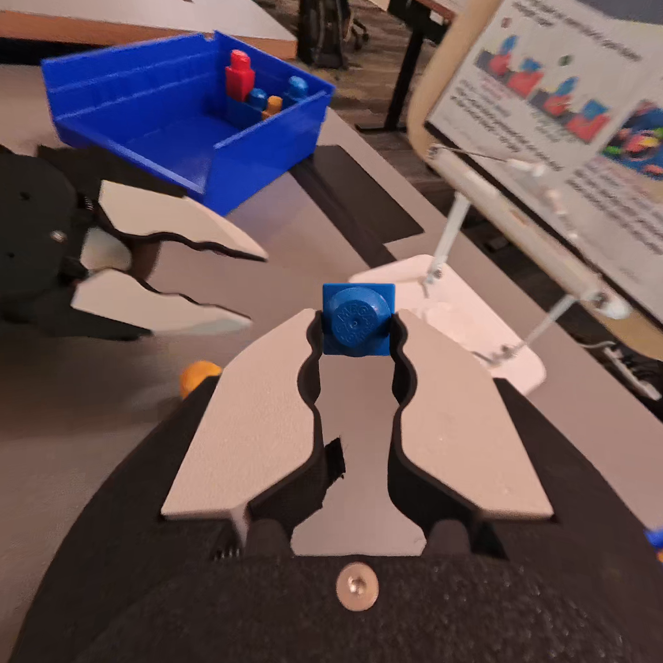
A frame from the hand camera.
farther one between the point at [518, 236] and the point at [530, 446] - The point at [518, 236].
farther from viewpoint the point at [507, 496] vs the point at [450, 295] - The point at [450, 295].
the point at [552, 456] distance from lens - 69 millimetres.
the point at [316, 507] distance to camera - 76 millimetres.
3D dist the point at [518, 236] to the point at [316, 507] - 273 millimetres.
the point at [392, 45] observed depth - 3813 millimetres.
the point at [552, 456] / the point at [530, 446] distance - 4 millimetres.
